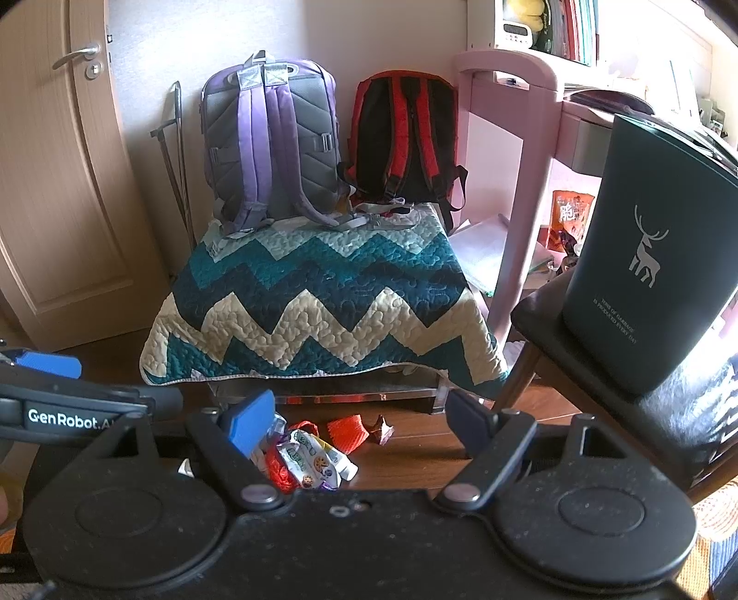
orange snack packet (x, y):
(569, 219)
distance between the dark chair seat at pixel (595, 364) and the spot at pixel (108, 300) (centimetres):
135.0
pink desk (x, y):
(521, 194)
